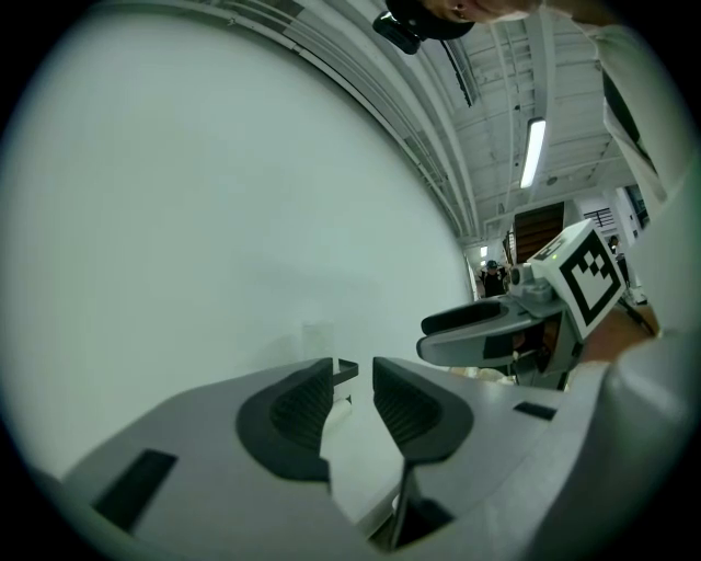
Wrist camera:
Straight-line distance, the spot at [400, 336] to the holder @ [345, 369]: 406 millimetres.
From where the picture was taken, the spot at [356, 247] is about 528 millimetres away.
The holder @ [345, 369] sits 285 millimetres from the camera.
